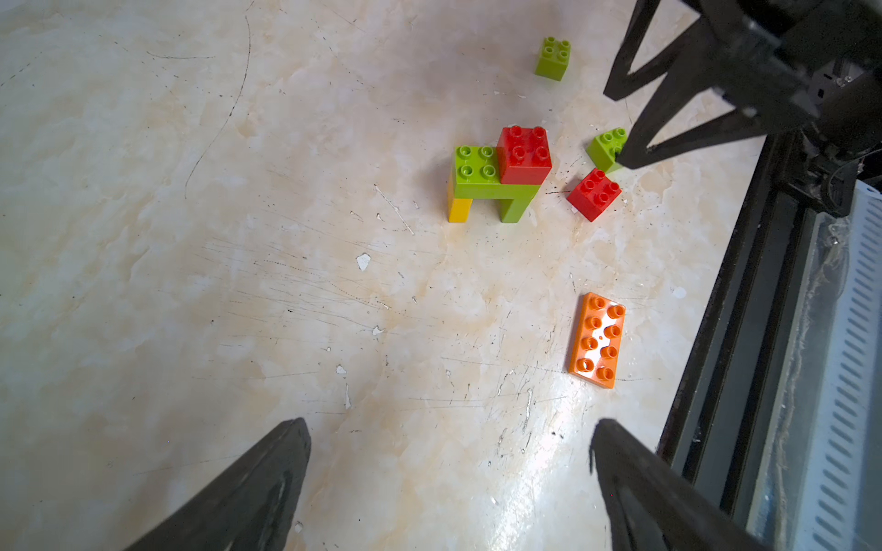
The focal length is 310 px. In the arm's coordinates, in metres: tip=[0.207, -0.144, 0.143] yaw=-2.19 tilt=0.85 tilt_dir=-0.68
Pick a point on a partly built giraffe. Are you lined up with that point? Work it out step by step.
Partly built giraffe: pixel (488, 191)
Going straight down, the gripper lands at: (432, 413)
Error right in the image: about 0.039 m
Error up in the image: about 0.144 m
Image right, in the arm's axes = (cos(yaw), sin(yaw)) = (cos(-2.19), sin(-2.19)) = (-0.580, -0.814)
Image up, in the arm's axes = (-sin(yaw), cos(yaw)) = (0.814, -0.580)
Move = error right * image right + error up * image up = 0.039 * (-0.580, -0.814) + 0.144 * (0.814, -0.580) = (0.095, -0.115) m
New position = tip + move = (0.207, -0.144) + (0.095, -0.115) = (0.302, -0.259) m
Length of the move = sqrt(0.095^2 + (-0.115)^2) = 0.149 m
Lined up (within 0.02 m)? 0.149 >= 0.02, so no
